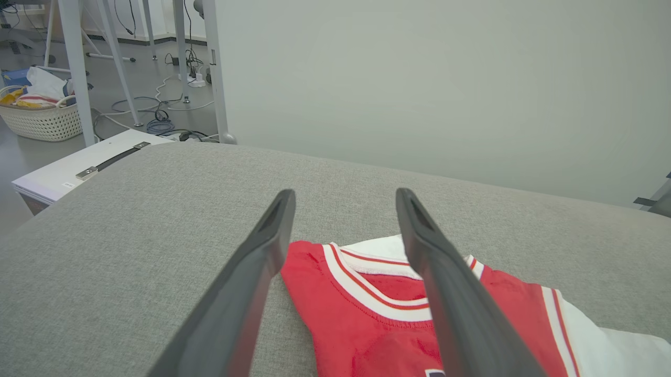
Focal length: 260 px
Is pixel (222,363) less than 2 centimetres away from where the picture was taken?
No.

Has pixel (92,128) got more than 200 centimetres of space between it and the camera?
No.

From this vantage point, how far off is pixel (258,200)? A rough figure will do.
32 centimetres.

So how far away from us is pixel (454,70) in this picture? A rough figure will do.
53 centimetres.

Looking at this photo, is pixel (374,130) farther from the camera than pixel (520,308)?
Yes.

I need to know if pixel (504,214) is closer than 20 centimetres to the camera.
No.

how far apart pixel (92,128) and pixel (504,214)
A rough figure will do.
123 centimetres.

